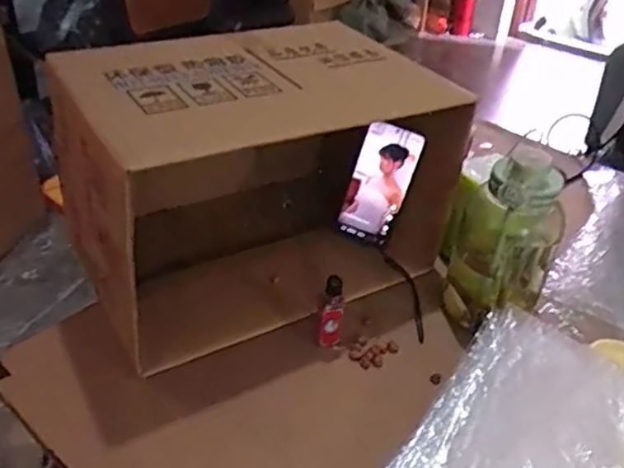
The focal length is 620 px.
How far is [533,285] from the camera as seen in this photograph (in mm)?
717

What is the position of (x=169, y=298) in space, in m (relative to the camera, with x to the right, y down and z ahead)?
(-0.160, 0.072, 0.693)

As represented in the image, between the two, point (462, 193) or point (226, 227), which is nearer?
point (462, 193)

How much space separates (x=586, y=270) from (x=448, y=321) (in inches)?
9.19

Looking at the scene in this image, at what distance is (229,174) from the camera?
85.9 centimetres

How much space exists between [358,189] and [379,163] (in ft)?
0.149

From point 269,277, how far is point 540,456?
35.3 cm

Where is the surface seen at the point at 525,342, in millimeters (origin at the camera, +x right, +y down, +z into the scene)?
(215, 109, 624)

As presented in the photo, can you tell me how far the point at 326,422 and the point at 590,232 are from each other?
0.523 m

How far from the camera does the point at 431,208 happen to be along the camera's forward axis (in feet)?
2.473

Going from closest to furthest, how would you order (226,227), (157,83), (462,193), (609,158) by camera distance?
1. (157,83)
2. (462,193)
3. (226,227)
4. (609,158)

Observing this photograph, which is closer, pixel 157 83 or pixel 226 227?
pixel 157 83

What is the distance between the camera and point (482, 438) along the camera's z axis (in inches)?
22.05

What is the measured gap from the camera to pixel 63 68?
716mm

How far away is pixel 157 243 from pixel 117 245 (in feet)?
0.728

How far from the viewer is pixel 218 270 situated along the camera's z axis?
73.8 cm

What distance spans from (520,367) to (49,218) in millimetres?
2151

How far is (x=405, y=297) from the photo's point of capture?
0.770 metres

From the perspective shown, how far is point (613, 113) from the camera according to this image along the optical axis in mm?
1525

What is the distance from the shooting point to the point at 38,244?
1965mm

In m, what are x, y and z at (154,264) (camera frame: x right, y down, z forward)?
(-0.207, 0.041, 0.815)

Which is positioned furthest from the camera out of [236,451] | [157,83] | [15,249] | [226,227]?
[15,249]
